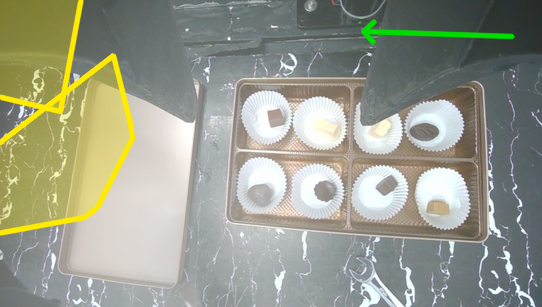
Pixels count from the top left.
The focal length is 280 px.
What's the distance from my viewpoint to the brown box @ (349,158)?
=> I'd say 0.358 m.
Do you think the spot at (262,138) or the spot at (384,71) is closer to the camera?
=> The spot at (384,71) is nearer the lens.
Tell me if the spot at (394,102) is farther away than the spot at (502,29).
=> Yes.
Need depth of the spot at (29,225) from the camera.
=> Approximately 0.458 m.
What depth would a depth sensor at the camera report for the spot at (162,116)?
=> The spot at (162,116) sits about 0.453 m away.
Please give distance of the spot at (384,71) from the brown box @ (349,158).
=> About 0.249 m, straight-line.
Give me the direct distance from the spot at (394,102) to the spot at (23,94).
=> I get 0.639 m.
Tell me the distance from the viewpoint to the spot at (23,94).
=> Roughly 0.494 m.
